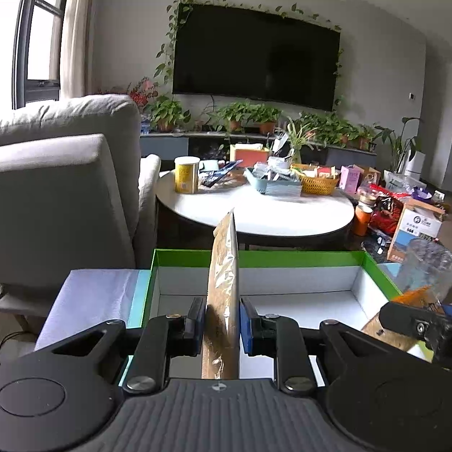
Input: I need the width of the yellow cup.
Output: 79 millimeters
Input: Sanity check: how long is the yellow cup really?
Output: Somewhere around 128 millimeters.
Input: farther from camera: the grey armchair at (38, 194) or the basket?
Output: It would be the basket.
